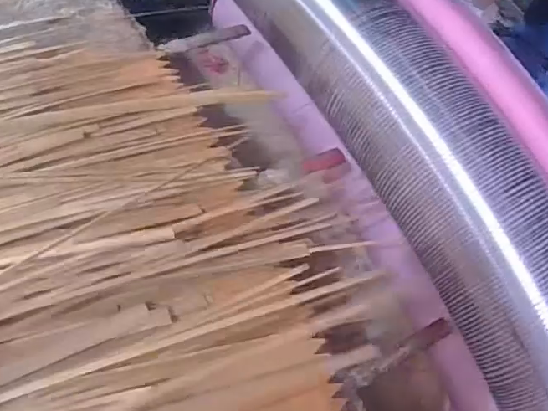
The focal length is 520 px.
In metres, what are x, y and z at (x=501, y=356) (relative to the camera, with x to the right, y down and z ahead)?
(0.308, 0.187, 0.619)

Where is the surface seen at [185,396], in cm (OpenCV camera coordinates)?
(-9.1, 19.8, 50.4)

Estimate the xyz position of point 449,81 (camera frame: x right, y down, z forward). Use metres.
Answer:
(0.250, -0.182, 0.692)

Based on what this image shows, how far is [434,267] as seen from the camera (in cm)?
68.3

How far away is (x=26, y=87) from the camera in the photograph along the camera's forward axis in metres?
0.646

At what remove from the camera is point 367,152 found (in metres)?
0.735

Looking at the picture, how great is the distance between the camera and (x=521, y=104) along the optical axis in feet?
2.233

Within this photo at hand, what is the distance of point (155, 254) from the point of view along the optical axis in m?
0.576

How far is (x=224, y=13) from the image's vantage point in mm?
1218

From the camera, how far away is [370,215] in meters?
1.014

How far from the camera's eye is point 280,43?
2.734 ft

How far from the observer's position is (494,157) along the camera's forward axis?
65.2 cm
